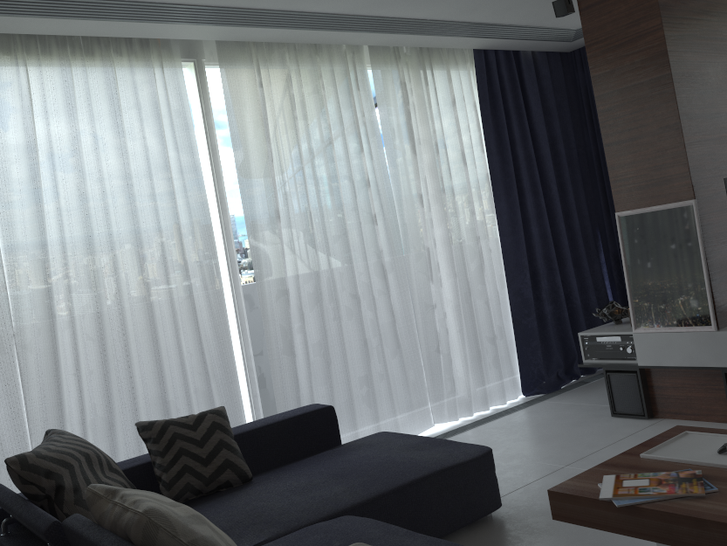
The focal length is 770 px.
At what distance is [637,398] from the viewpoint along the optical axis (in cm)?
453

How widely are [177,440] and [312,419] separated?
748 mm

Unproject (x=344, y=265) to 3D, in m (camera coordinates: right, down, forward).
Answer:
(-0.12, -0.05, 4.77)

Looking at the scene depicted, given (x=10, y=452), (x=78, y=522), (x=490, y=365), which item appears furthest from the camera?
(x=490, y=365)

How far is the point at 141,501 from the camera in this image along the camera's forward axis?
202 cm

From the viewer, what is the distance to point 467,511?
3276 mm

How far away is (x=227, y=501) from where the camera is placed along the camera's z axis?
314 centimetres

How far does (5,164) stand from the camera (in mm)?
3692

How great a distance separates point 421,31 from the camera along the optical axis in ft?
15.8

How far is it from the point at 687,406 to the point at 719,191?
121 centimetres

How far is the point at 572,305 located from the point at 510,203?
3.20 ft

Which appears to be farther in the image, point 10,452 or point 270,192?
point 270,192

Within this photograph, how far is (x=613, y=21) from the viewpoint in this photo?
169 inches

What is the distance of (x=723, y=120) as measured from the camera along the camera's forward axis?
4.35 m

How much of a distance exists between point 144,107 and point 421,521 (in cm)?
259

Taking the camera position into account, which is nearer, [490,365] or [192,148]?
[192,148]

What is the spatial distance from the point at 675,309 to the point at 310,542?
2604mm

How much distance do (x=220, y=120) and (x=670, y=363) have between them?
9.66ft

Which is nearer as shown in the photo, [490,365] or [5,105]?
[5,105]

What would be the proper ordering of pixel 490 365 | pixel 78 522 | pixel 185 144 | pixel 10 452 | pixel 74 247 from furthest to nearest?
1. pixel 490 365
2. pixel 185 144
3. pixel 74 247
4. pixel 10 452
5. pixel 78 522

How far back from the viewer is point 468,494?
3.29 metres

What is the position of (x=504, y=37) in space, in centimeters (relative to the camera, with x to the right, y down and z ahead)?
(100, -166, 534)

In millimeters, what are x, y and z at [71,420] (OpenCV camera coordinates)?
(-1432, 720, 3826)
